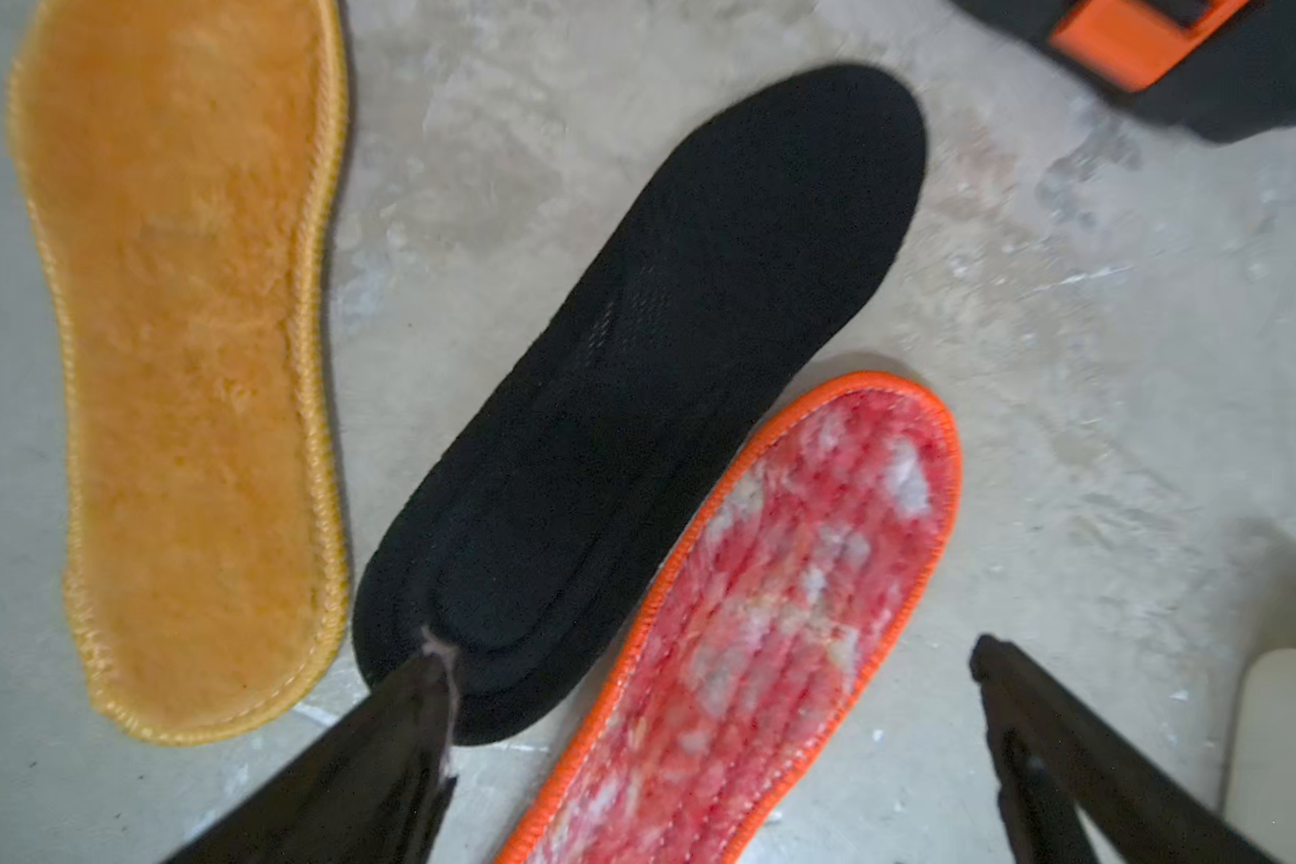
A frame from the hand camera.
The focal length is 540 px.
(1) Give me the range from the camera to the black insole @ [749, 252]. [centimeters]
Solution: 17.8 centimeters.
(2) Would the black insole @ [749, 252] go between two walls 3 centimeters apart?
Solution: No.
(3) Report the longest visible dimension of the black insole @ [749, 252]. [centimeters]
Solution: 21.9 centimeters.
